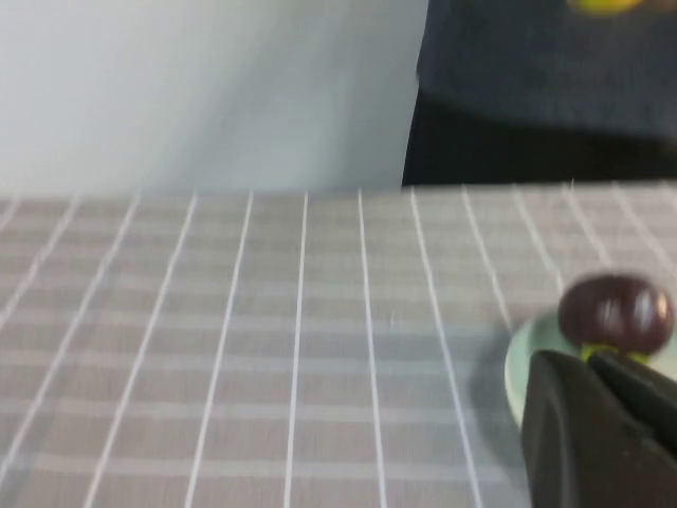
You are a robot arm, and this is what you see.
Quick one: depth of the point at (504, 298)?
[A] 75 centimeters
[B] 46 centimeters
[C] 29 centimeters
[B]

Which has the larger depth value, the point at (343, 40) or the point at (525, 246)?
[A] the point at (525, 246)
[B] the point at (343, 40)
[B]

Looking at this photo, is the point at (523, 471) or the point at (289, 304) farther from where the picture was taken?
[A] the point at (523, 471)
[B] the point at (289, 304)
[B]

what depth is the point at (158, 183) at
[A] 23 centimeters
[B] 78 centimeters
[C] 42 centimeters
[B]

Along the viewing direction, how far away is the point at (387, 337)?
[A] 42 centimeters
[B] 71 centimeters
[A]

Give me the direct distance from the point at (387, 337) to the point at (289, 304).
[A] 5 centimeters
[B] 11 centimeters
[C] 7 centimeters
[C]

